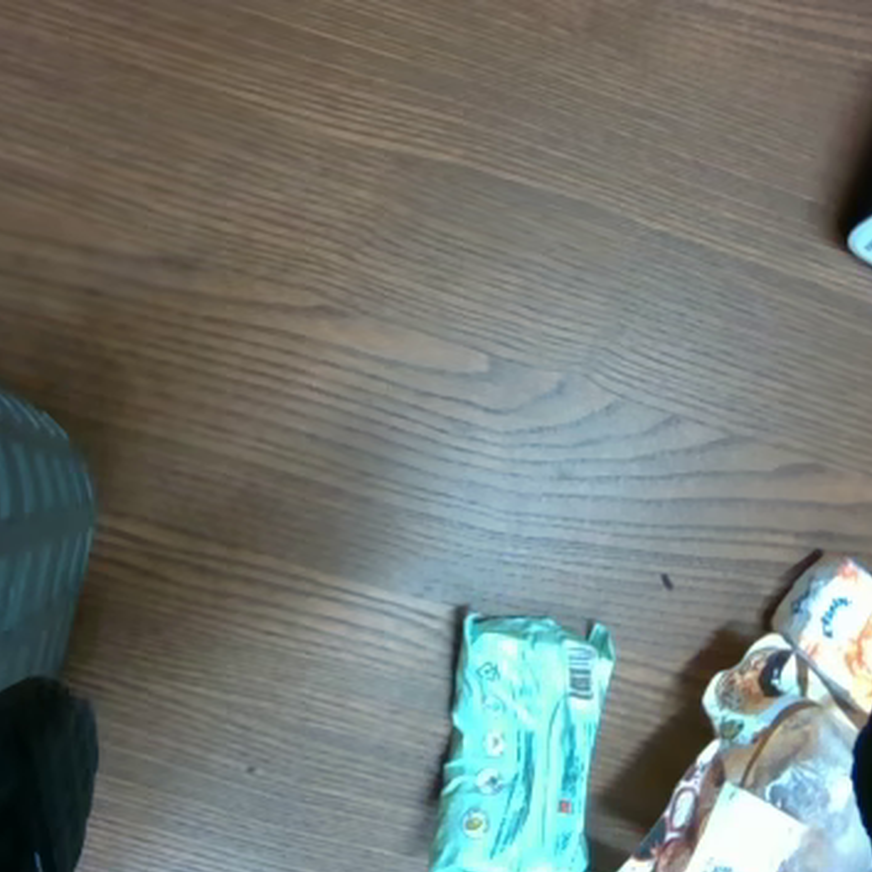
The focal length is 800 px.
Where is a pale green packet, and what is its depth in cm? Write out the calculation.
Pixel: (530, 668)
Edge pixels: (451, 745), (590, 763)
Size in the image = √((590 − 451)² + (763 − 745)²) = 140 px
Real size ≈ 6.4 cm
Distance from the camera = focal length × real size / size in the image = 800 × 6.4 / 140 = 36.6 cm
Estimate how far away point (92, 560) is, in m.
0.36
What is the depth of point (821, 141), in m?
0.43
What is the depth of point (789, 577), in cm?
41.7
